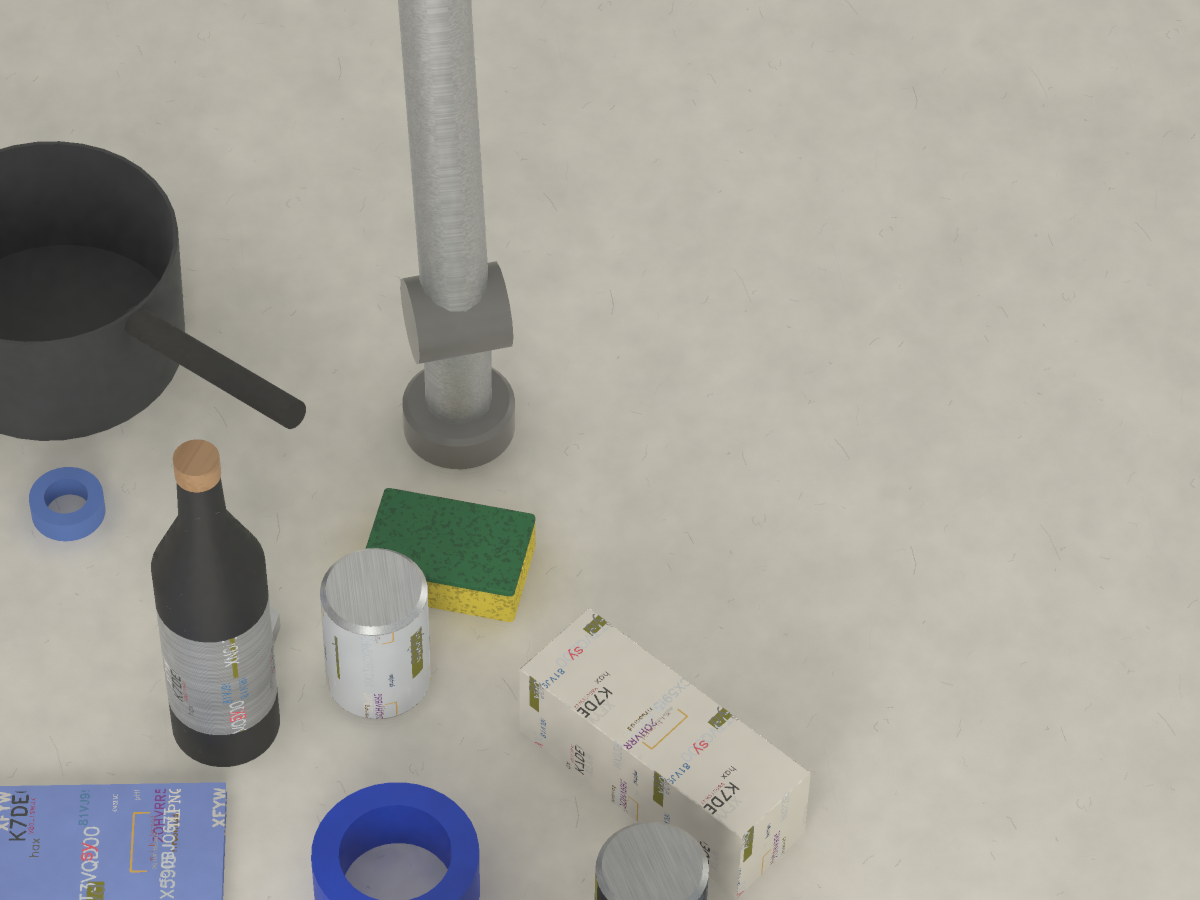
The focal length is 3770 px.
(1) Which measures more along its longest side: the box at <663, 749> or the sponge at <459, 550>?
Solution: the box
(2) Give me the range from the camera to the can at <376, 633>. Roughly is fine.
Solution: 2.6 m
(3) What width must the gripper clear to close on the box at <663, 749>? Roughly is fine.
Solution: 0.1 m
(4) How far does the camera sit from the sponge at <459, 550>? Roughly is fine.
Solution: 2.7 m
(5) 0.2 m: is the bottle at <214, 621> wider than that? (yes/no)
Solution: no
